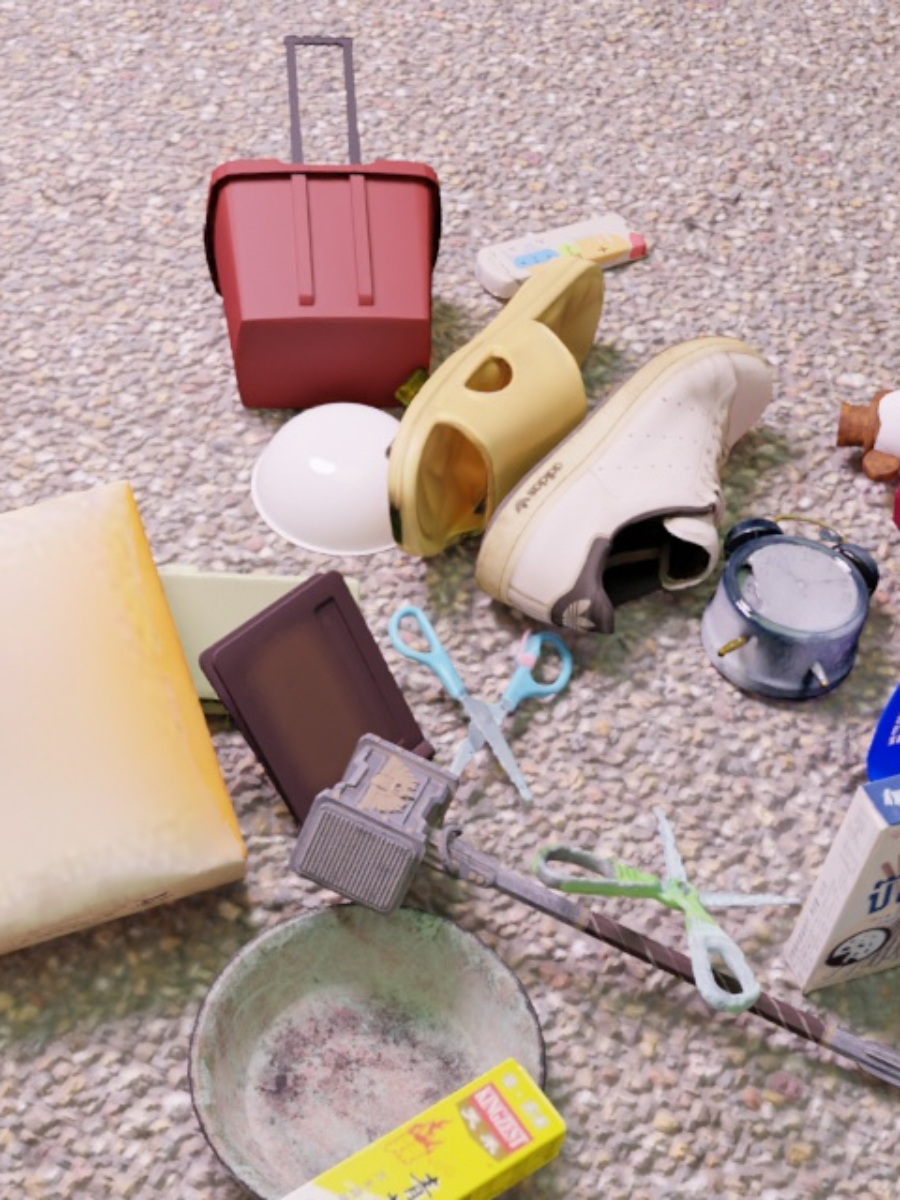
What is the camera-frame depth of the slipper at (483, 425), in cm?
99.9
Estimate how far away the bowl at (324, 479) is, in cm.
100.2
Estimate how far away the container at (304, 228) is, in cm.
106.0
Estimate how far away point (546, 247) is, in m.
1.144
